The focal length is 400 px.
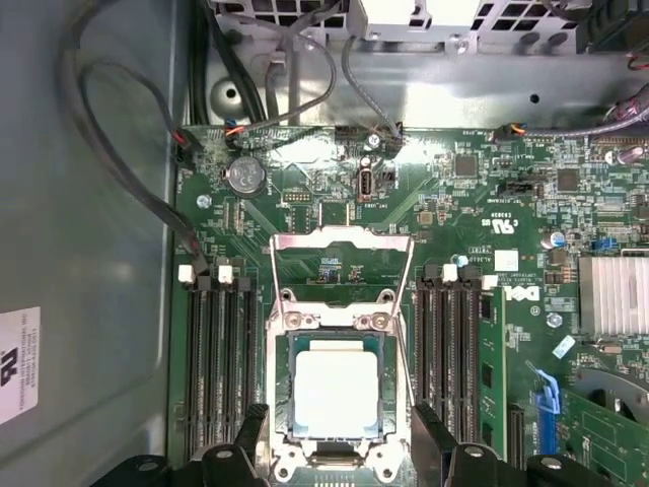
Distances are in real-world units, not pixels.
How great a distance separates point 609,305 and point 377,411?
0.13 metres

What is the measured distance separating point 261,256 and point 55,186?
111mm

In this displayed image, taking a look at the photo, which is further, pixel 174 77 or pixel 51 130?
pixel 174 77

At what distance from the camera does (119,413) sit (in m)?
0.17

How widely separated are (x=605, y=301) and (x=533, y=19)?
16.3 cm

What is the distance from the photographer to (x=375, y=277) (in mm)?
222

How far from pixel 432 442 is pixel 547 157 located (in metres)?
0.18

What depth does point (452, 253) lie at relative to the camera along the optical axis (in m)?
0.22

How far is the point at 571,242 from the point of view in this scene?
22.4 cm

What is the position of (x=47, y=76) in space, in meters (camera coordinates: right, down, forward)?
(-0.086, -0.053, 0.122)

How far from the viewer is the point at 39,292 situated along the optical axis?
121mm

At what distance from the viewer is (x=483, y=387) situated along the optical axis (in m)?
0.21

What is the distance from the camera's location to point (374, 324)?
21.4cm

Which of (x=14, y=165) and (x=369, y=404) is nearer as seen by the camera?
(x=14, y=165)

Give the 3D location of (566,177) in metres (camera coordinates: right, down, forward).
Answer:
(0.137, -0.040, 0.225)

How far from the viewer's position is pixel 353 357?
21.0 cm

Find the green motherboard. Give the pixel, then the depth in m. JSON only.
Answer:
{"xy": [456, 192], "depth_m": 0.225}

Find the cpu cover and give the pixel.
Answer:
(340,241)

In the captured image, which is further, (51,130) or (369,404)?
(369,404)
